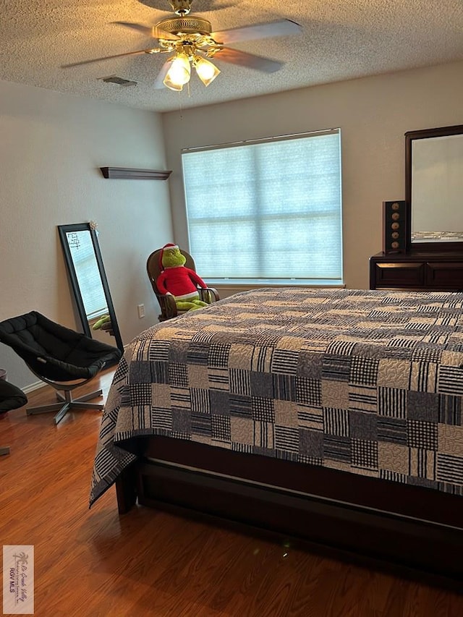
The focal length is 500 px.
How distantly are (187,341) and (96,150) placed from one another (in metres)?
3.10

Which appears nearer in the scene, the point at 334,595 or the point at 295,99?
the point at 334,595

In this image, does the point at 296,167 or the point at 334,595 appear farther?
the point at 296,167

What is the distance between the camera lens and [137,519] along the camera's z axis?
2238mm

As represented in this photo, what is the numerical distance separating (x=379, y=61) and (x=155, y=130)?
7.95 feet

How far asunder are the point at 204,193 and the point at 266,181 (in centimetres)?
73

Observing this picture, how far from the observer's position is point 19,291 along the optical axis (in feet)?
12.7

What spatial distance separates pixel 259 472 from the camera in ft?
6.42

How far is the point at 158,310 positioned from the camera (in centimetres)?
548

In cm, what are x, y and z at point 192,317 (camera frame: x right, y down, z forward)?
(-19, 4, 244)

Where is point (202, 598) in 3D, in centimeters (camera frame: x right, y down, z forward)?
(-10, 103, 177)

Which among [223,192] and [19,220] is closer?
[19,220]

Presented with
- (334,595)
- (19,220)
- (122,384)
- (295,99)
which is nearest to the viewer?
(334,595)

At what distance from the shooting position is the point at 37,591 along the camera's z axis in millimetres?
1854

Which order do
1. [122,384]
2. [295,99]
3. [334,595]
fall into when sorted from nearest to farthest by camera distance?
[334,595], [122,384], [295,99]

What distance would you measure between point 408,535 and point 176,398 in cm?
99

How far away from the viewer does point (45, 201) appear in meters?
4.06

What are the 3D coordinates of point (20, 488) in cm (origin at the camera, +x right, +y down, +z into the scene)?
(-108, 92, 256)

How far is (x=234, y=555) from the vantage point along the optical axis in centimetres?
197

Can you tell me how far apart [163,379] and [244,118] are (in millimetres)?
3614

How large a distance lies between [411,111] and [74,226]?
9.97 ft

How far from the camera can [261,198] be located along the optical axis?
5.08 metres

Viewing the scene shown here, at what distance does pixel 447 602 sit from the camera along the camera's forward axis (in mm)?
1663
